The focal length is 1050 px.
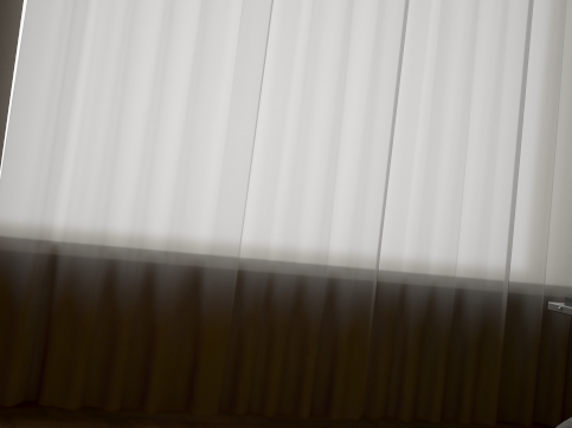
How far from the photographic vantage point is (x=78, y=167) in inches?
113

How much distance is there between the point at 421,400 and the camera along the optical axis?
133 inches

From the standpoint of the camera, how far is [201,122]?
3006 mm

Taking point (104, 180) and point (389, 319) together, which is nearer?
point (104, 180)

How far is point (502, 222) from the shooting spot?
3411 millimetres

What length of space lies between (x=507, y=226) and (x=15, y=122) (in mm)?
1579

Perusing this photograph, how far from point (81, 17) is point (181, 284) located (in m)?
0.81

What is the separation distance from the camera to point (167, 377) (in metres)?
3.03

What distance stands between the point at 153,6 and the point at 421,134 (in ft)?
3.11

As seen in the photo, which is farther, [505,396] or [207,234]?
[505,396]

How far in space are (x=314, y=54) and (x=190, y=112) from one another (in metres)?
0.43

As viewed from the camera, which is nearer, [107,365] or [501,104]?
[107,365]

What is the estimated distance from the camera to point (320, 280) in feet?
10.3

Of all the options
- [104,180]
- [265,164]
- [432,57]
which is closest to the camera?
[104,180]

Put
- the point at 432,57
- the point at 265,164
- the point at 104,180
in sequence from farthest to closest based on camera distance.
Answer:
the point at 432,57 > the point at 265,164 > the point at 104,180

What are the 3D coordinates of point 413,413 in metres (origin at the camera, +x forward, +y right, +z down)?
(3.35, 0.39, 0.60)

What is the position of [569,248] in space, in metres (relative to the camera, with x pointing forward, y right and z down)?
(3.50, 0.91, 0.11)

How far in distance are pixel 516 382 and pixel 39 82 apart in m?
1.80

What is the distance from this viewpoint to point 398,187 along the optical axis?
3276mm

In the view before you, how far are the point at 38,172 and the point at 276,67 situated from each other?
767 millimetres

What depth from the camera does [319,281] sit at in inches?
124

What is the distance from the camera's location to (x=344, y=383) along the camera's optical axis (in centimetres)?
322

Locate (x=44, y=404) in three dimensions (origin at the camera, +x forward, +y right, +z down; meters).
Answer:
(2.90, -0.66, 0.51)
